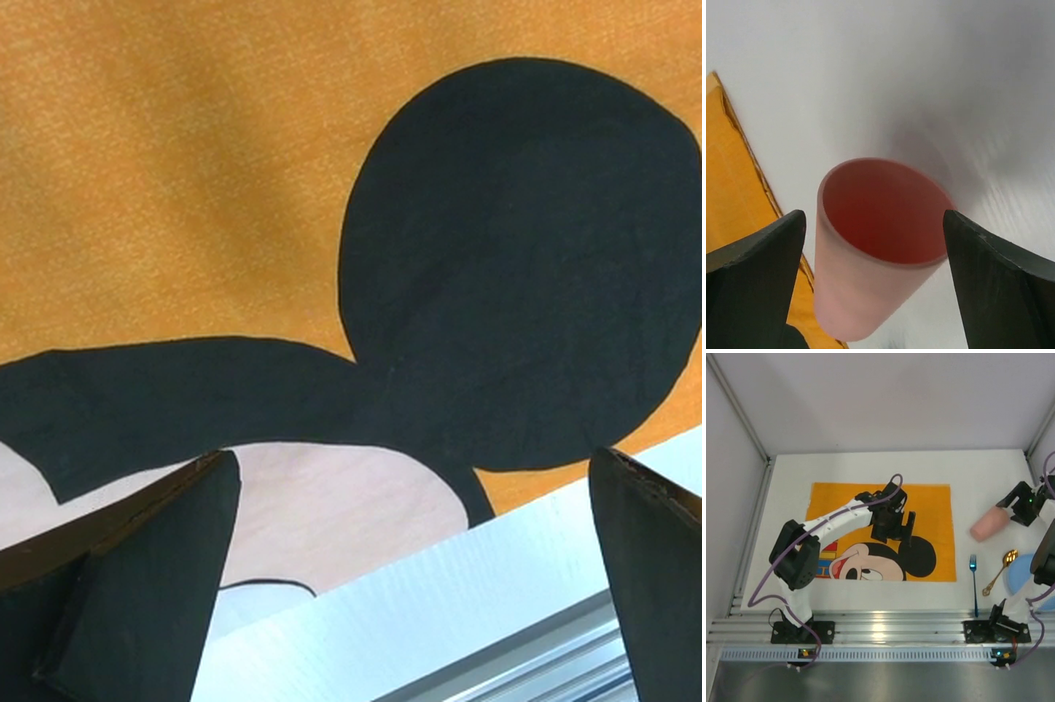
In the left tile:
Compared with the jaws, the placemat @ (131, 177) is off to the left.
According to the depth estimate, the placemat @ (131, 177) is 6.2 in from the camera.
